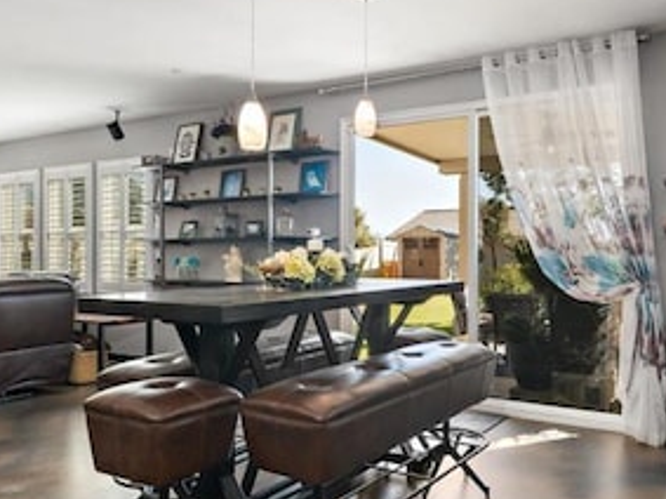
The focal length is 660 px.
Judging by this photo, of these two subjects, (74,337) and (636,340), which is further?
(74,337)

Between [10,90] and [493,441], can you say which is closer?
[493,441]

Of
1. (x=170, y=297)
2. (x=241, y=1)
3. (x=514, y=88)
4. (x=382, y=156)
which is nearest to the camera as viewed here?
(x=170, y=297)

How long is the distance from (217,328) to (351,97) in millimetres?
3483

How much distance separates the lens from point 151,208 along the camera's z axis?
23.8ft

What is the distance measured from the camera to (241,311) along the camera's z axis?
2395 millimetres

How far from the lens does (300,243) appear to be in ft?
20.4

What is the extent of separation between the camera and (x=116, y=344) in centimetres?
749

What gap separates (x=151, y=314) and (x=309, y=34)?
261 cm

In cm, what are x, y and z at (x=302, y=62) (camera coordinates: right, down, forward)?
(-22, -146, 516)

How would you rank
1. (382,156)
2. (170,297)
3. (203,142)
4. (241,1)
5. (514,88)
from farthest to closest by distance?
(203,142) → (382,156) → (514,88) → (241,1) → (170,297)

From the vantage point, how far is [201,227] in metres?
6.96

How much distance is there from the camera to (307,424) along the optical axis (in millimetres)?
2240

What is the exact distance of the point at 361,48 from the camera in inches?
186

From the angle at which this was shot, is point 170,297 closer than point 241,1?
Yes

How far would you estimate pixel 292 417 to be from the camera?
227 cm

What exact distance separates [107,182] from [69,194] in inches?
26.1

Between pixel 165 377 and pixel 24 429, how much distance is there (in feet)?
7.94

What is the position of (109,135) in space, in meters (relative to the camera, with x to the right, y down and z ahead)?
(-2.56, -1.33, 7.92)

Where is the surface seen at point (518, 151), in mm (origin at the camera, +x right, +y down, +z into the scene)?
(1321, -690, 4542)

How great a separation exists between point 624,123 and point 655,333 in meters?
1.36

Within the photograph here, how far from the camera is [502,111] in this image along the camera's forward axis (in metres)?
4.65

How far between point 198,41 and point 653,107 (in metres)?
3.12
